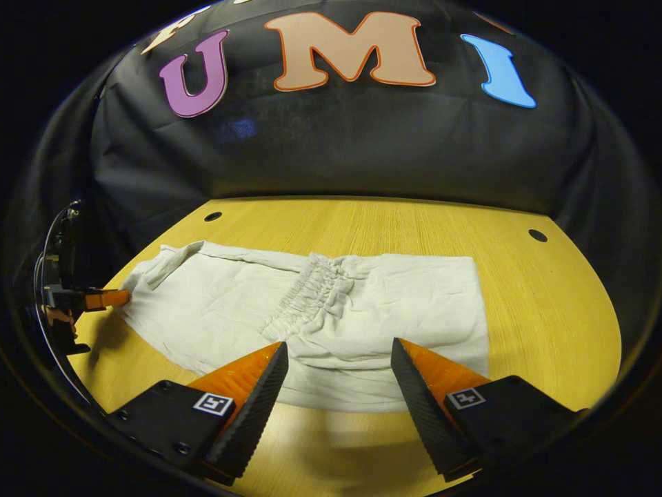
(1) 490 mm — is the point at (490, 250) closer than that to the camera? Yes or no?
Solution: Yes.
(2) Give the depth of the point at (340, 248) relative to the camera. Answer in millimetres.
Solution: 408 mm.
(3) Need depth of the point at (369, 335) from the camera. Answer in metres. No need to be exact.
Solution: 0.21 m.
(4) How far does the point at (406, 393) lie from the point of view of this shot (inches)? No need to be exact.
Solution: 4 in.
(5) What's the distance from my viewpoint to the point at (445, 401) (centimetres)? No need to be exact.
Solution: 6 cm.
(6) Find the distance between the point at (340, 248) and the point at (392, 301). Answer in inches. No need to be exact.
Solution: 7 in.
